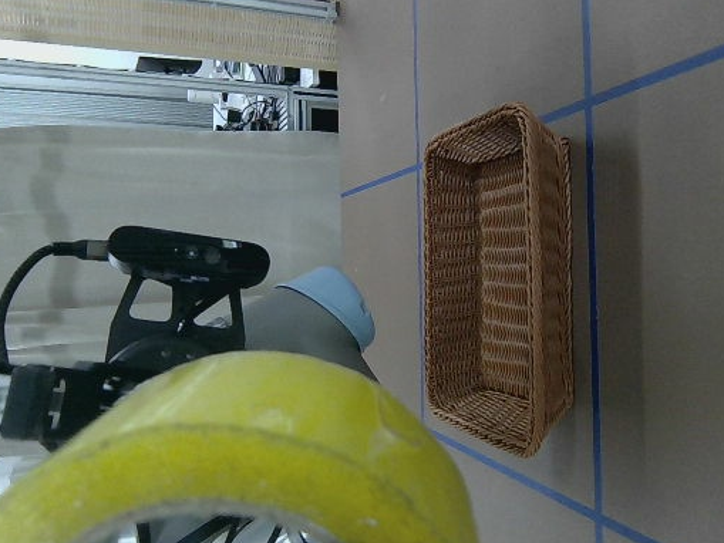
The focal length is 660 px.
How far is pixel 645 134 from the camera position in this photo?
1.809 ft

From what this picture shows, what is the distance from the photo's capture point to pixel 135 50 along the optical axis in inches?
69.86

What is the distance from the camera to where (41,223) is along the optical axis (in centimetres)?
172.2

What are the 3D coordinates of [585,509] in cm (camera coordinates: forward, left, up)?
(64.6, -22.1, -23.6)

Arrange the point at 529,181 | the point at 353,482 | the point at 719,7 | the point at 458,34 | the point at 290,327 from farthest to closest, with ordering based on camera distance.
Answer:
1. the point at 458,34
2. the point at 529,181
3. the point at 719,7
4. the point at 290,327
5. the point at 353,482

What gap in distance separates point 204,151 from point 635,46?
148.1 cm

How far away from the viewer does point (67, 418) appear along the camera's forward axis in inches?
11.00

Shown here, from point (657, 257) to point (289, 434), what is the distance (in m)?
0.512

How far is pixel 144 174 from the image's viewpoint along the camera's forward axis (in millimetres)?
1810

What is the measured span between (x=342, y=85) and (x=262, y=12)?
0.710ft

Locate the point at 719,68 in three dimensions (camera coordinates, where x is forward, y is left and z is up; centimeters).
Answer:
(47.7, -26.8, 15.2)

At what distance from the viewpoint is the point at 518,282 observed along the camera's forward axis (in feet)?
2.384

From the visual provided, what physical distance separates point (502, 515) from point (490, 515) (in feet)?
0.109

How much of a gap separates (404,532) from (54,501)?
2.08 inches

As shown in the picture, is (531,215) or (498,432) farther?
(498,432)

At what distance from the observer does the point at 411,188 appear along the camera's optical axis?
103.1 cm

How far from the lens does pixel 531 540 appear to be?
0.739m

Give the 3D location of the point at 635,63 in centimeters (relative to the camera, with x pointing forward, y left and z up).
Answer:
(55.9, -23.8, 18.2)

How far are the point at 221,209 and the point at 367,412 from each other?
5.921 feet

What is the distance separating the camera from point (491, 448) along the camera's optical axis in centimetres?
81.7

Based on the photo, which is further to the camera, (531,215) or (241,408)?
(531,215)

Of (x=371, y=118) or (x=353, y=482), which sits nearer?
(x=353, y=482)

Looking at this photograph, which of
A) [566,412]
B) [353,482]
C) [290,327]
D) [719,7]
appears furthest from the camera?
[566,412]
